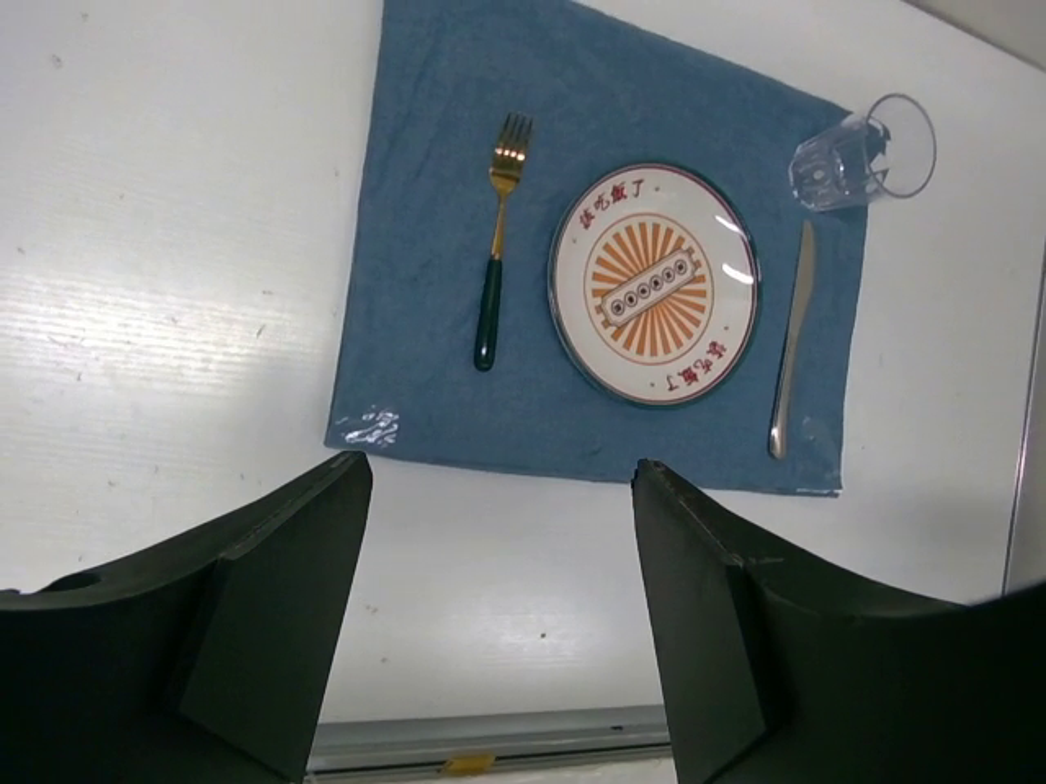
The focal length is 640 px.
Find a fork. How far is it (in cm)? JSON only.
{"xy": [514, 139], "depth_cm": 48.2}
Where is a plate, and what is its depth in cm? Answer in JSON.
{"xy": [651, 268], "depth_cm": 53.0}
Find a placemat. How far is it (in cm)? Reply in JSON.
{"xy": [615, 97], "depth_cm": 51.3}
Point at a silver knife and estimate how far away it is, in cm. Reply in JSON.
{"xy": [808, 249], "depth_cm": 59.0}
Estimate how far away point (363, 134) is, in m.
0.449
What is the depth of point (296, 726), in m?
0.106
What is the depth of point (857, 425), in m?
0.628
